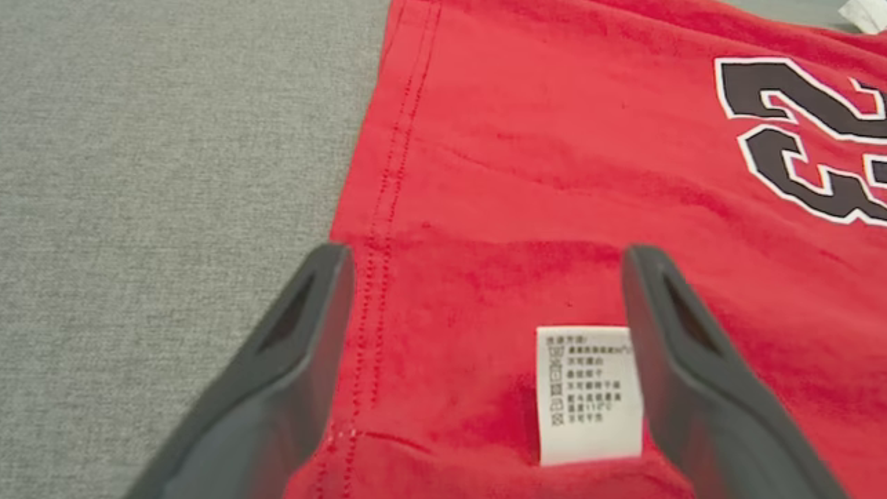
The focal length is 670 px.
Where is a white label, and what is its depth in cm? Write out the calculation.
Position in the image: (589, 393)
Opposite edges: (585, 327), (593, 461)
Size in the image = sqrt((593 - 585)^2 + (461 - 327)^2) = 134 px
Physical size ≈ 3.0 cm
Depth = focal length * physical size / size in the image = 670 * 3.0 / 134 = 15.0 cm
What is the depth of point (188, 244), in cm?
19.1
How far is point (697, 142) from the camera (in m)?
0.25
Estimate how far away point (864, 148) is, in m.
0.26
